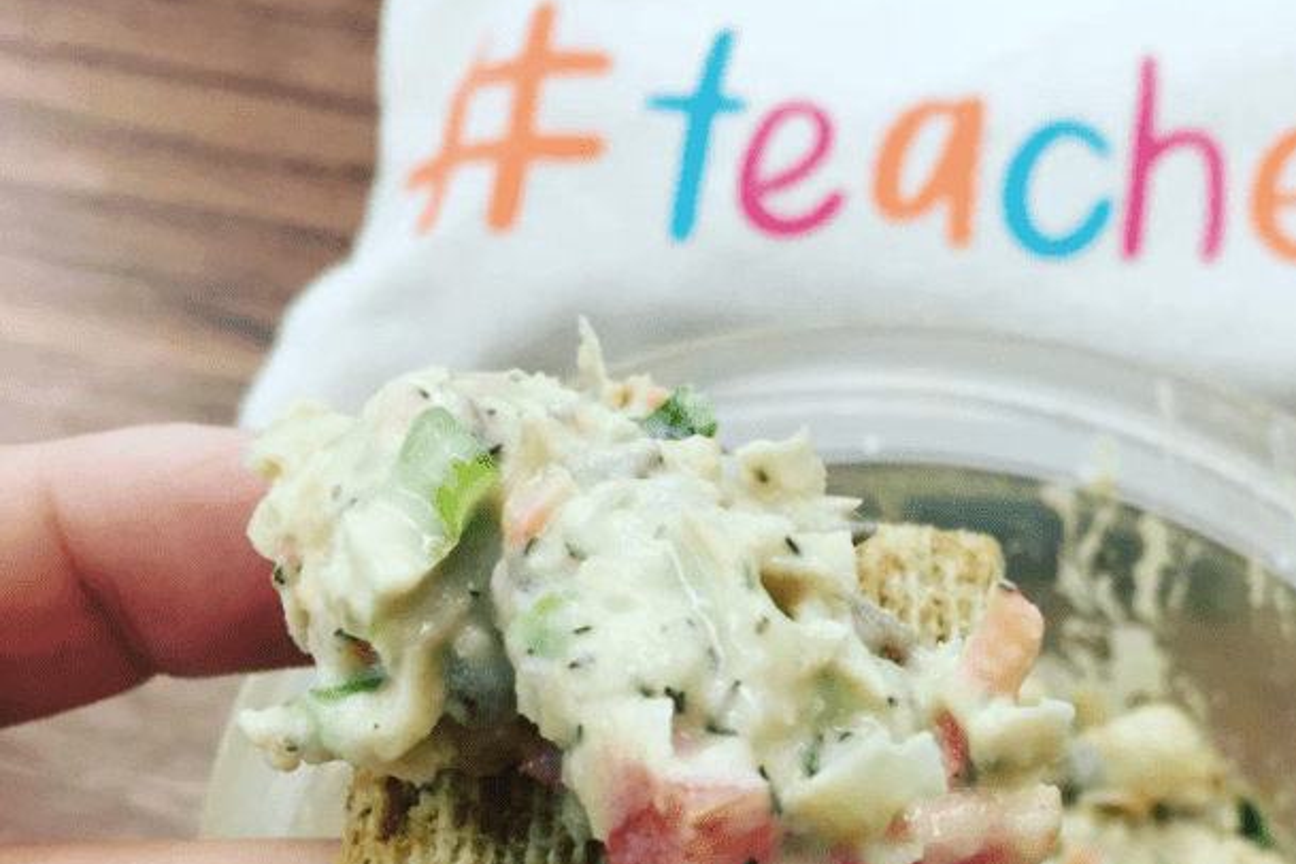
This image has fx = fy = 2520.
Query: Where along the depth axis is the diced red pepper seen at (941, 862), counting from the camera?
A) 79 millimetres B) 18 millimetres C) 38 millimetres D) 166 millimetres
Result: D
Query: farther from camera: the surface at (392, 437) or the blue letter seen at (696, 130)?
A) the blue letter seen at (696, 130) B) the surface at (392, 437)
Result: A
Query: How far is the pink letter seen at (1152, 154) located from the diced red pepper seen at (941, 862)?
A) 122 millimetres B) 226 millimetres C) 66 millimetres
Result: A
